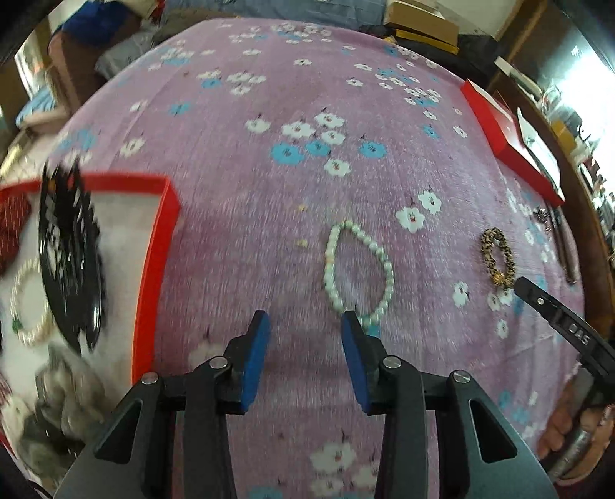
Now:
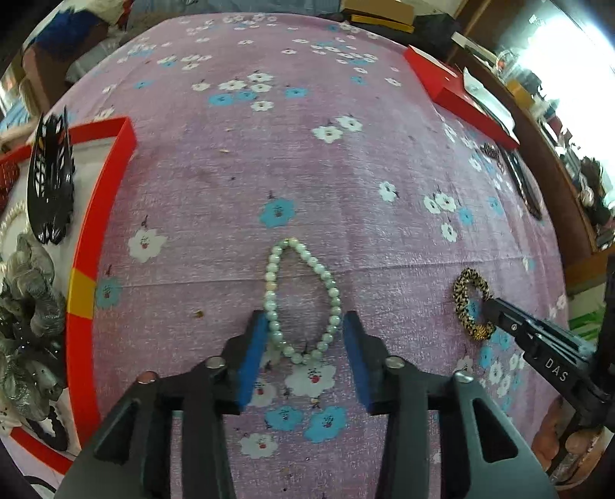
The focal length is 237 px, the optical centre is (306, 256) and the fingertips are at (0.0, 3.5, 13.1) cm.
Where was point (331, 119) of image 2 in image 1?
[413, 198]
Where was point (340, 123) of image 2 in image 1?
[421, 202]
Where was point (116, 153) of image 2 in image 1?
[159, 233]
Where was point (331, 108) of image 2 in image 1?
[410, 178]
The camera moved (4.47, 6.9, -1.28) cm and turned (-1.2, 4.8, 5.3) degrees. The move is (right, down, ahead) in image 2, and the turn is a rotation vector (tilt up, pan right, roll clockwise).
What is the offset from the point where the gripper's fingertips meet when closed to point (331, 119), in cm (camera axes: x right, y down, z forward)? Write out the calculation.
Same point in image 1: (413, 198)
Lens distortion: too large to triangulate
Depth by eye ≈ 19.8 cm
Right of the camera ≈ 2.4 cm
Down from the camera ≈ -13.0 cm
From the fingertips = (right, down, depth) − fingertips = (2.4, -13.0, 19.8) − (0.0, 3.5, 13.1) = (2.4, -16.5, 6.7) cm
Would the fingertips close on that exact spot? no
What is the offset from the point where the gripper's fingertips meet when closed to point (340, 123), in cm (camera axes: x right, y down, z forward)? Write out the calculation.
Same point in image 1: (421, 202)
Lens distortion: too large to triangulate
Depth by eye ≈ 19.9 cm
Right of the camera ≈ 3.3 cm
Down from the camera ≈ -12.8 cm
From the fingertips = (right, down, depth) − fingertips = (3.3, -12.8, 19.9) − (0.0, 3.5, 13.1) = (3.3, -16.3, 6.8) cm
Would the fingertips close on that exact spot? no
